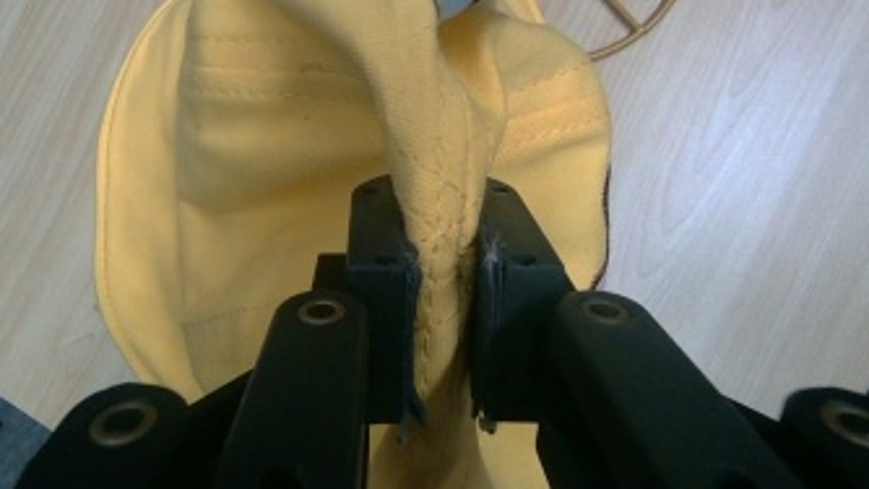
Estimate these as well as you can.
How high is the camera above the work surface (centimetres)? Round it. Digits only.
34

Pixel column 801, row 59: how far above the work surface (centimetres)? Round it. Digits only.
0

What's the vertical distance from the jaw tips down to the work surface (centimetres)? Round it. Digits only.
23

